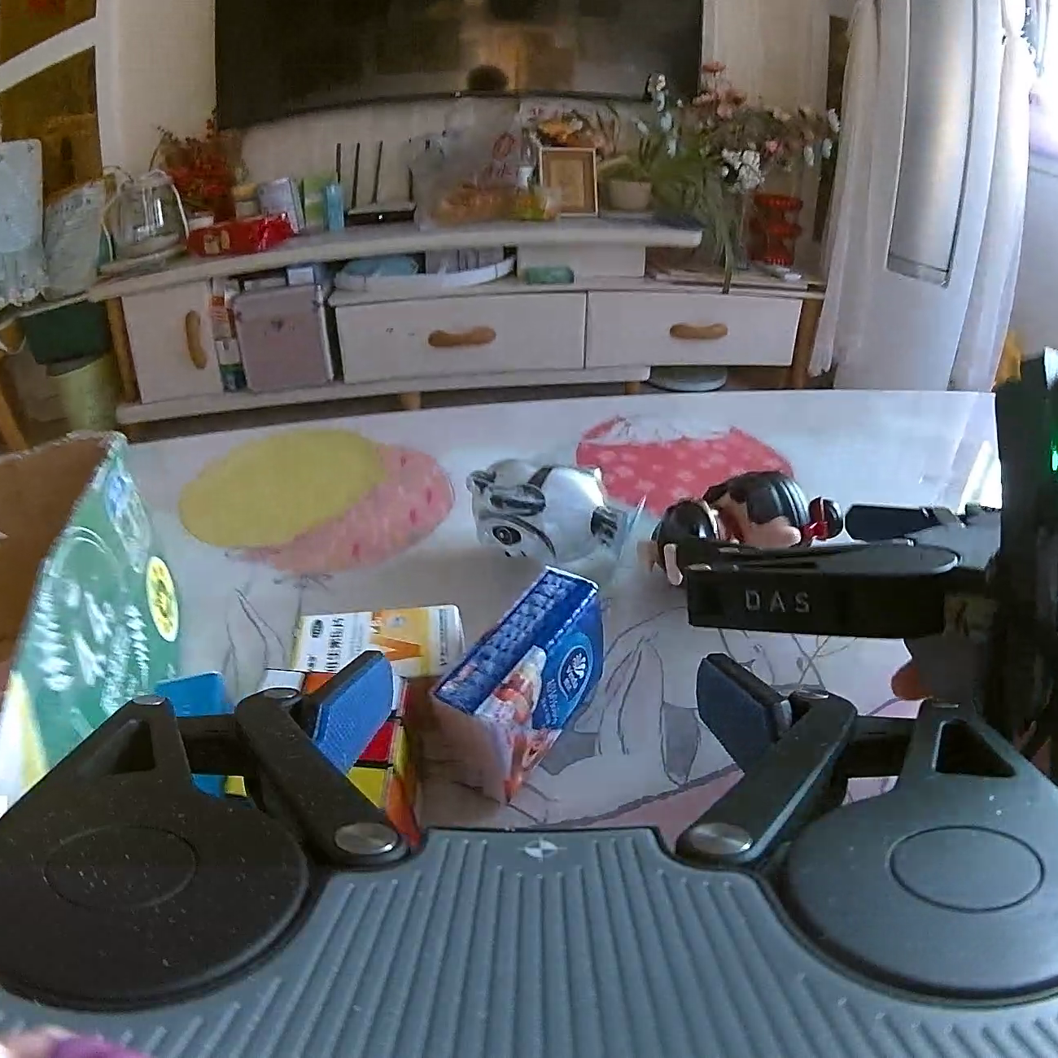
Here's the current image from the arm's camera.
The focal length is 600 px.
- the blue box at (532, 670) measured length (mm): 78
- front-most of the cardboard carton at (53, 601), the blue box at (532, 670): cardboard carton
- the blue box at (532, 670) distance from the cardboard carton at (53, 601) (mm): 147
